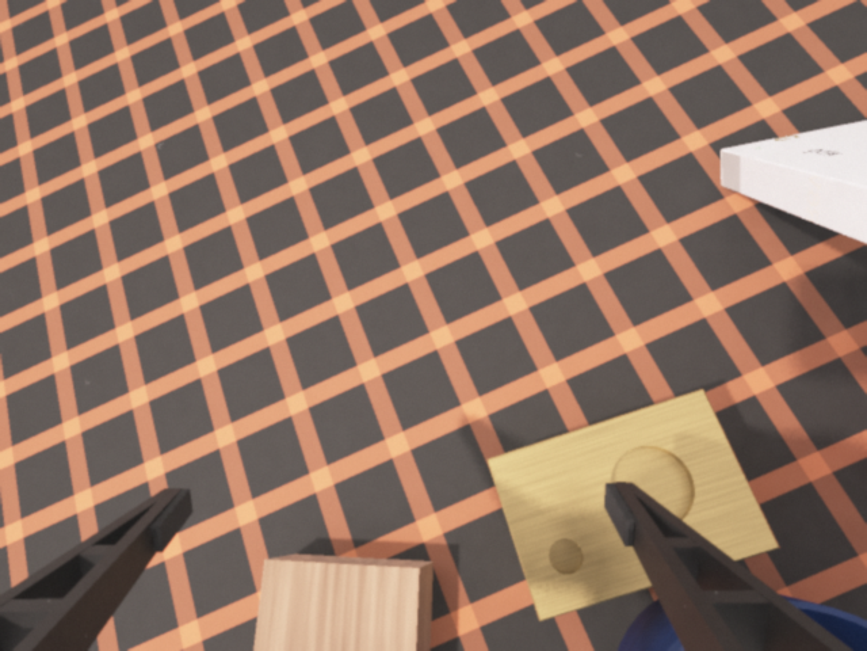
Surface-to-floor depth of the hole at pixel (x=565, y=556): 0.9 cm
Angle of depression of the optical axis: 69 deg
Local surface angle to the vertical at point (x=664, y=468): 90 deg
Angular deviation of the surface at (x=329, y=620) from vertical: 90 deg
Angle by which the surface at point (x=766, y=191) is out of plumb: 0 deg
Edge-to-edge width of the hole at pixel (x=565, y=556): 1.1 cm
